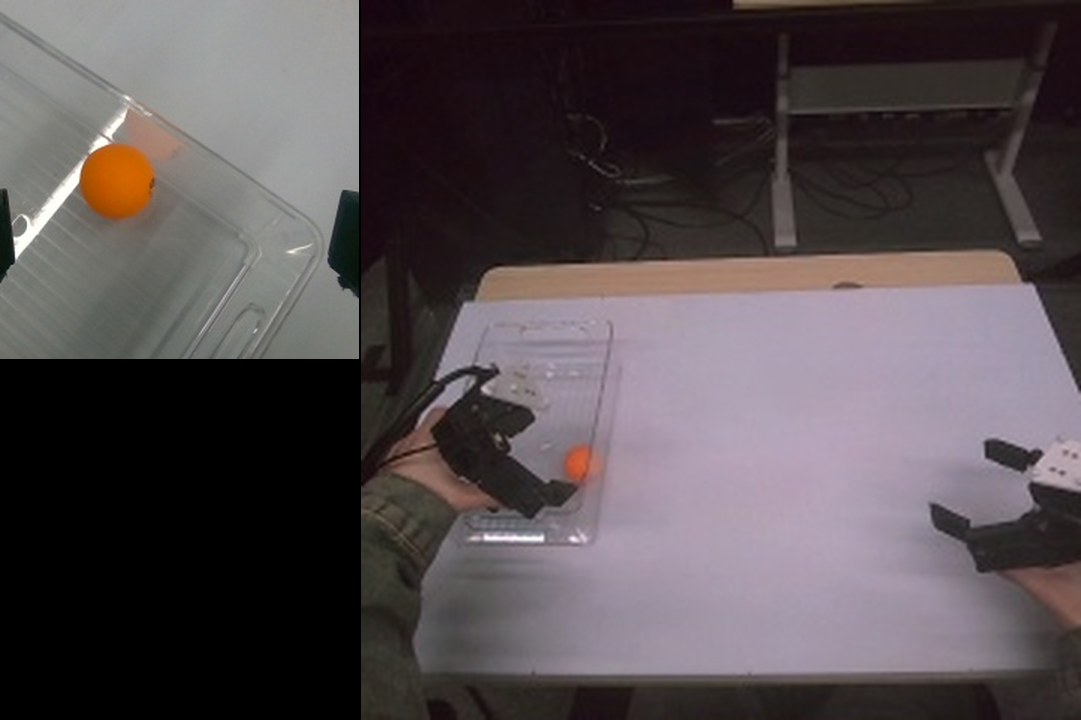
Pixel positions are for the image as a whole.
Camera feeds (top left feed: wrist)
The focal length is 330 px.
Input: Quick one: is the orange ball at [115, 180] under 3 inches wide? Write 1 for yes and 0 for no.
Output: 1
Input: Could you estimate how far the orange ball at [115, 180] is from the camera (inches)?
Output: roughly 6.4 inches
